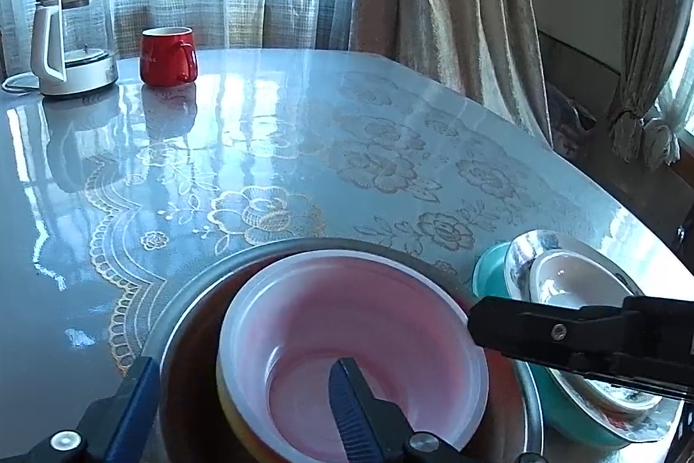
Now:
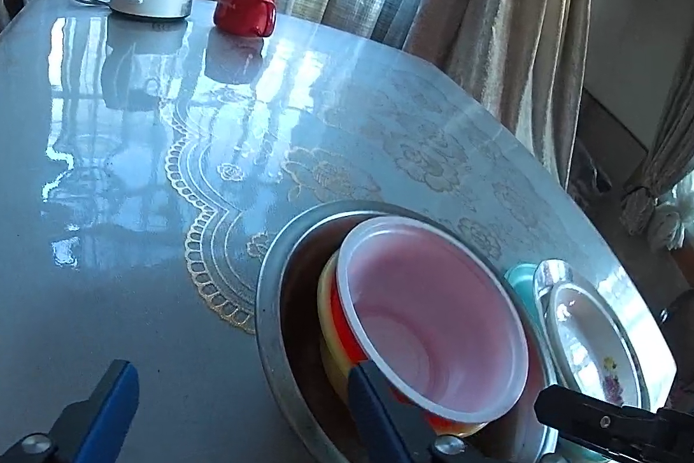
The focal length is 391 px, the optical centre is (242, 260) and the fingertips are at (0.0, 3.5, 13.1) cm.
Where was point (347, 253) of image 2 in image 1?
[237, 315]
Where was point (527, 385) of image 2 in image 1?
[492, 389]
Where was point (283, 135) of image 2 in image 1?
[210, 183]
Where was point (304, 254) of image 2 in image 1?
[197, 325]
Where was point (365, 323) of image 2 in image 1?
[294, 377]
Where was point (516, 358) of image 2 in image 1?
[473, 364]
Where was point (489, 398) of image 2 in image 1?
[455, 416]
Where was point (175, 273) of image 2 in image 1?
[101, 360]
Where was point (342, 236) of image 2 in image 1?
[233, 296]
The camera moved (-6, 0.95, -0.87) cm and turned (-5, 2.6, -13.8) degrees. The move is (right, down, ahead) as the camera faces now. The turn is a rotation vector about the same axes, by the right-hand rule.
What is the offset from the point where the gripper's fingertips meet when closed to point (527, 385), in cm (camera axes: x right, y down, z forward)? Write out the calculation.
Same point in image 1: (492, 389)
Lens distortion: too large to triangulate
Estimated depth ≈ 16.3 cm
Right of the camera ≈ 15.5 cm
Down from the camera ≈ 6.8 cm
Offset = (right, down, depth) − fingertips = (15.5, 6.8, 16.3) − (0.0, 3.5, 13.1) = (15.5, 3.3, 3.2) cm
Would the fingertips close on that exact spot? no
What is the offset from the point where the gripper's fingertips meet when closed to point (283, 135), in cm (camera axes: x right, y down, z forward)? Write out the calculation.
Same point in image 1: (210, 183)
Lens distortion: small
Without the rotation = (210, 183) rotated by (5, -2.6, 13.8) degrees = (215, 139)
Disparity in x = 215 − 283 = -68 px
Pixels from centre = 215 − 242 = -27 px
Depth = (focal length × move right − pixels from centre × move ahead) / disparity = (391 × (-6) − (-27) × (-0.87)) / (-68) = (-2346 − 23.49) / (-68) = -2369.49 / (-68) = 34.8 cm
Right of the camera ≈ 3.8 cm
Down from the camera ≈ -11.6 cm
Offset = (right, down, depth) − fingertips = (3.8, -11.6, 34.8) − (0.0, 3.5, 13.1) = (3.8, -15.1, 21.7) cm
Would the fingertips close on that exact spot? no
